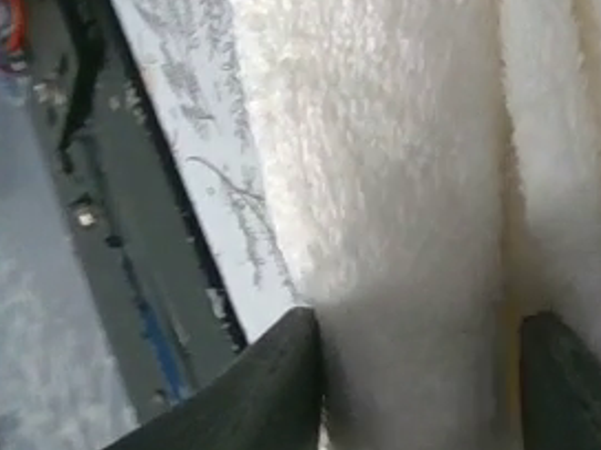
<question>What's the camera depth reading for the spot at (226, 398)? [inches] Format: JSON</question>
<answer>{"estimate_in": 4.1}</answer>
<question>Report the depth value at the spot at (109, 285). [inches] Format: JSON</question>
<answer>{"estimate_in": 15.4}</answer>
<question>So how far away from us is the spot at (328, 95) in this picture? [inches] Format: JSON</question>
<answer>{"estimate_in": 5.3}</answer>
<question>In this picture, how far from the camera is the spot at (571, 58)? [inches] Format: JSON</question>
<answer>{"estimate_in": 5.0}</answer>
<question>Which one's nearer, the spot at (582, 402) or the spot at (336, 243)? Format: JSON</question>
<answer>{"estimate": "spot at (582, 402)"}</answer>
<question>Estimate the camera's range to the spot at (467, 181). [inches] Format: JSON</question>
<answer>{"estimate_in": 5.2}</answer>
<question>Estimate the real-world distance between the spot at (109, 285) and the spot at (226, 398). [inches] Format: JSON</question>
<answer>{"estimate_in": 11.5}</answer>
